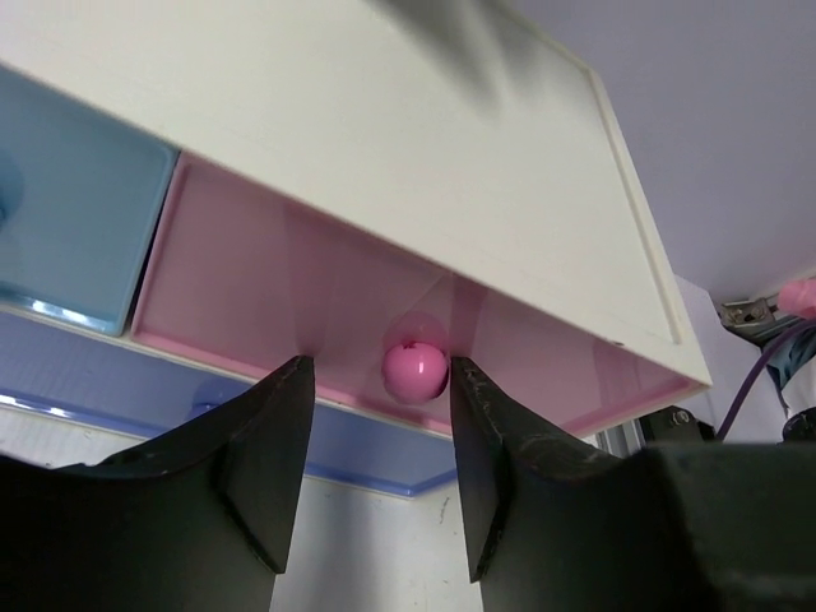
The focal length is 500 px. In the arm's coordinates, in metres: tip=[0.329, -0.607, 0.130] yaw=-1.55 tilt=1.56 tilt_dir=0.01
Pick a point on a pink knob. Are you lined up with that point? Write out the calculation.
Pink knob: pixel (415, 366)
Going straight down, the gripper lands at: (380, 367)
Error right in the image ≈ 0.004 m
Error up in the image ≈ -0.006 m
Image right, in the arm's axes = (cos(yaw), sin(yaw)) = (cos(-1.55), sin(-1.55)) = (0.021, -1.000)
Image up, in the arm's axes = (-sin(yaw), cos(yaw)) = (1.000, 0.021)
Move = error right × image right + error up × image up = 0.004 × (0.021, -1.000) + (-0.006) × (1.000, 0.021) = (-0.006, -0.004) m
Target = tip + move = (0.329, -0.607) + (-0.006, -0.004) = (0.323, -0.611) m
Distance to move = √((-0.006)² + (-0.004)²) = 0.007 m
Lined up (within 0.02 m)? 0.007 < 0.02, so yes
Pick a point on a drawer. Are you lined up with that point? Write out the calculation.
Drawer: pixel (83, 177)
Going straight down, the gripper lands at: (380, 367)
Error right in the image ≈ -0.081 m
Error up in the image ≈ -0.004 m
Image right, in the arm's axes = (cos(yaw), sin(yaw)) = (cos(-1.55), sin(-1.55)) = (0.021, -1.000)
Image up, in the arm's axes = (-sin(yaw), cos(yaw)) = (1.000, 0.021)
Move = error right × image right + error up × image up = -0.081 × (0.021, -1.000) + (-0.004) × (1.000, 0.021) = (-0.006, 0.081) m
Target = tip + move = (0.329, -0.607) + (-0.006, 0.081) = (0.323, -0.526) m
Distance to move = √((-0.006)² + 0.081²) = 0.081 m
Lined up (within 0.02 m)? 0.081 ≥ 0.02, so no
